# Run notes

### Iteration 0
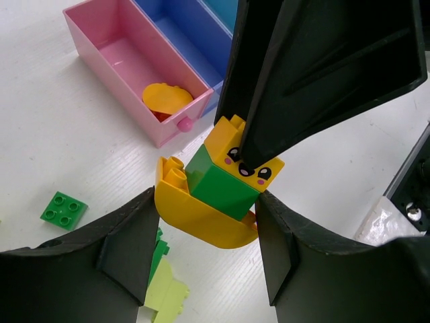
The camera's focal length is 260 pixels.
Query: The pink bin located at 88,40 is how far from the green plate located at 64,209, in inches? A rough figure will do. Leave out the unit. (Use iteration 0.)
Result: 7

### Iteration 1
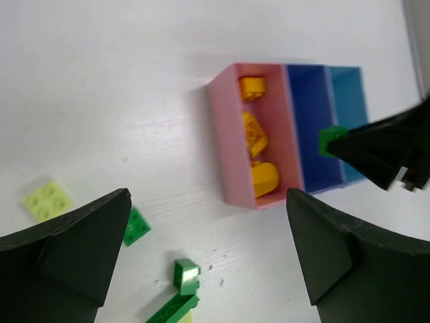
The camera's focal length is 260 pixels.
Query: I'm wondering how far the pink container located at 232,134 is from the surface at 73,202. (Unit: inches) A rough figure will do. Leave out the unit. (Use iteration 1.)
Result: 7

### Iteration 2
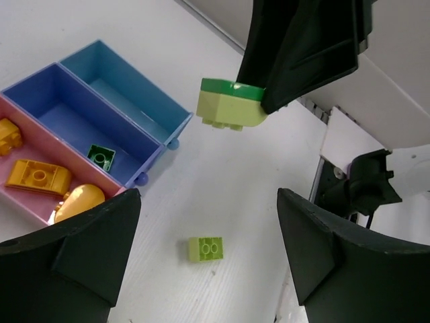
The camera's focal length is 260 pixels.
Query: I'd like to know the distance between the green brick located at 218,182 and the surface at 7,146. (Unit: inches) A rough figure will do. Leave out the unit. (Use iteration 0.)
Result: 11
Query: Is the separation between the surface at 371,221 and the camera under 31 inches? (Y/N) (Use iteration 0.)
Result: Y
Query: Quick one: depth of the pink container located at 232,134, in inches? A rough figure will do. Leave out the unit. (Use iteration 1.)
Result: 12
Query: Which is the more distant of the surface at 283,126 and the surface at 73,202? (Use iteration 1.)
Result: surface at 283,126
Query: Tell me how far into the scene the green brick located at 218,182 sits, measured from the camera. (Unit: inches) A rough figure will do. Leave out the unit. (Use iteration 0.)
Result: 5
